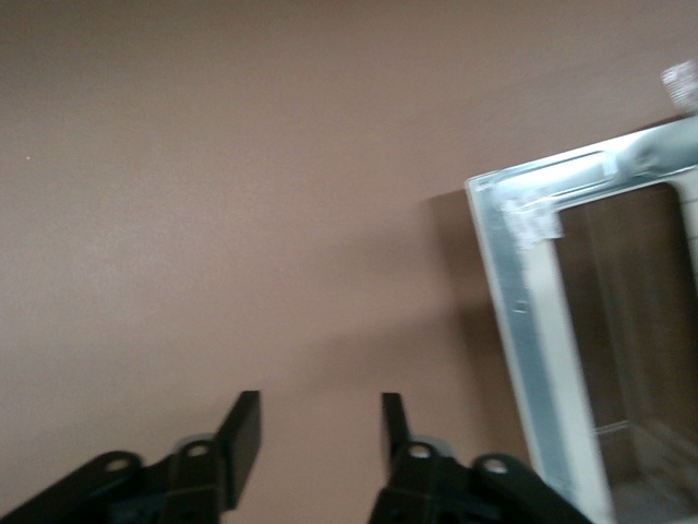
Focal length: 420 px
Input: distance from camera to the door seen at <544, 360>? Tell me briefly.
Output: Estimated at 25.9 cm.
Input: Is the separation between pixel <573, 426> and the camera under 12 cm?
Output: no
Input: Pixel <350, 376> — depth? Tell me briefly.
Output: Around 30.0 cm.
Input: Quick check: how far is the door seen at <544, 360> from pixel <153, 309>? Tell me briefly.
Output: Somewhere around 26.0 cm.
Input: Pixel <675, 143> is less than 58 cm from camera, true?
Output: yes
